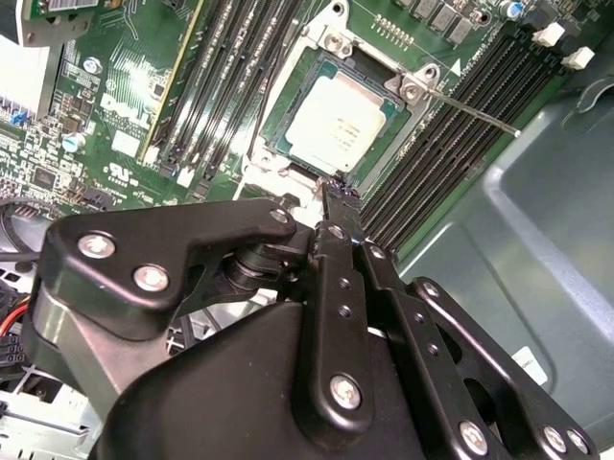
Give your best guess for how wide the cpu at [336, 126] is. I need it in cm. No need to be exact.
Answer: Around 4 centimetres, I'd say.
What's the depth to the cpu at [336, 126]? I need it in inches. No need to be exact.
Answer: About 8 inches.
